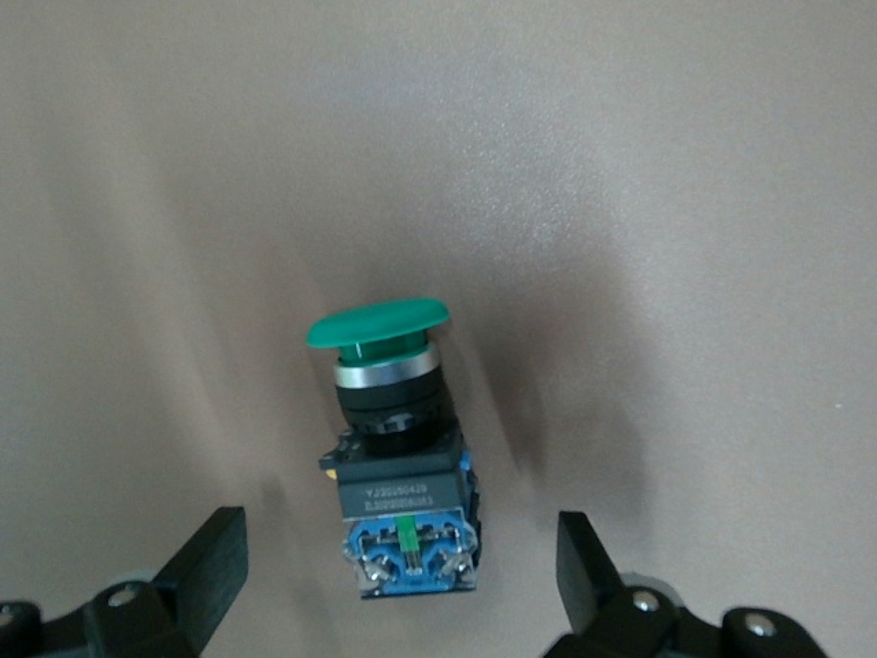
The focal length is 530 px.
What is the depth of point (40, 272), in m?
0.17
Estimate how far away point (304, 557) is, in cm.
17.3
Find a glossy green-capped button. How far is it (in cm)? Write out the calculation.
Location: (388, 329)
Edge pixels: (307, 342), (439, 324)
Size in the image = √((439 - 307)² + (342 - 324)²) = 133 px
Real size ≈ 3.4 cm
Depth = focal length × real size / size in the image = 530 × 3.4 / 133 = 13.5 cm
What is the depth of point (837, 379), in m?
0.15
